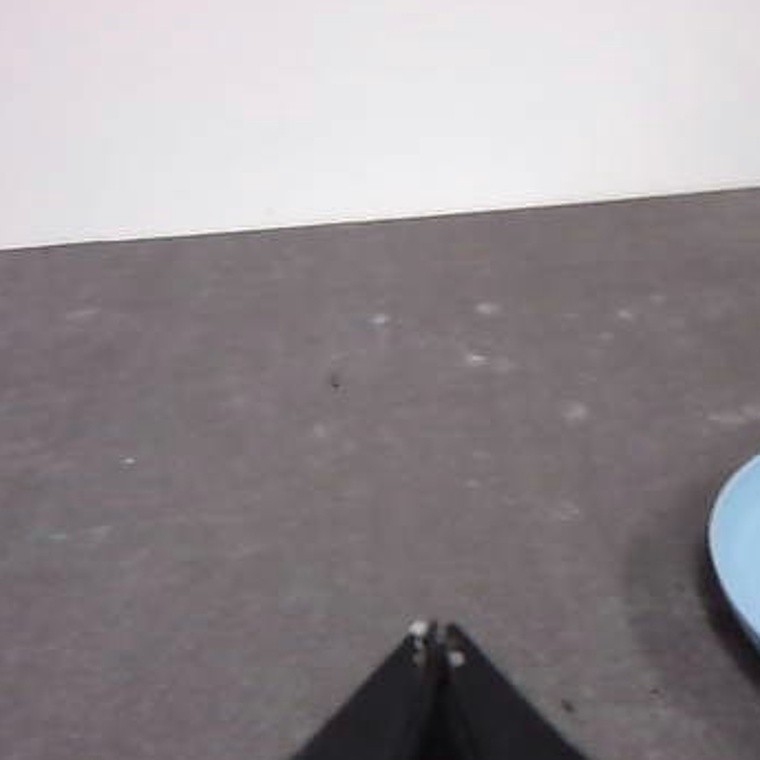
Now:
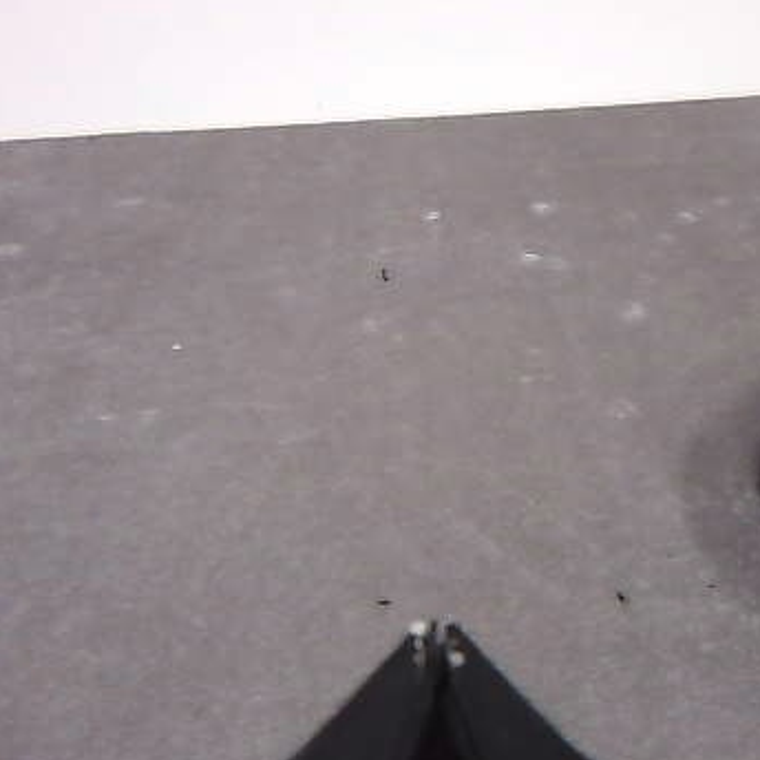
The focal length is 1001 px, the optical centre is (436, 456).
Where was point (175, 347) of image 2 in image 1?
[128, 461]
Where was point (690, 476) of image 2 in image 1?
[632, 578]
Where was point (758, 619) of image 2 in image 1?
[700, 725]
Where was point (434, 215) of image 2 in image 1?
[382, 319]
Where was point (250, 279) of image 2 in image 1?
[203, 389]
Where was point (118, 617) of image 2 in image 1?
[68, 747]
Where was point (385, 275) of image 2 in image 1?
[335, 381]
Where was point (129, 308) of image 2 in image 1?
[82, 422]
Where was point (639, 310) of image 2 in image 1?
[581, 410]
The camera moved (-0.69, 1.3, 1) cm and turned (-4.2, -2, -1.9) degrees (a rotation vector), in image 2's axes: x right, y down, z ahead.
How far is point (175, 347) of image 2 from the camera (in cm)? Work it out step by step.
Same point in image 1: (128, 461)
Lens distortion: small
Corrected for the turn = (128, 461) rotated by (4.2, 2, 1.9) degrees = (166, 378)
Shift in y = 378 - 347 = 31 px
Pixels from centre = 378 - 456 = -78 px
Depth = (focal length * move down - pixels from centre * move ahead) / shift = (1001 * 1.3 - (-78) * 1) / 31 = (1301.3 - (-78)) / 31 = 1379.3 / 31 = 44.5 cm
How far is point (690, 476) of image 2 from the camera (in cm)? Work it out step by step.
Same point in image 1: (632, 578)
Lens distortion: small
Corrected for the turn = (632, 578) rotated by (4.2, 2, 1.9) degrees = (664, 512)
Shift in y = 512 - 476 = 36 px
Pixels from centre = 512 - 456 = 56 px
Depth = (focal length * move down - pixels from centre * move ahead) / shift = (1001 * 1.3 - 56 * 1) / 36 = (1301.3 - 56) / 36 = 1245.3 / 36 = 34.6 cm
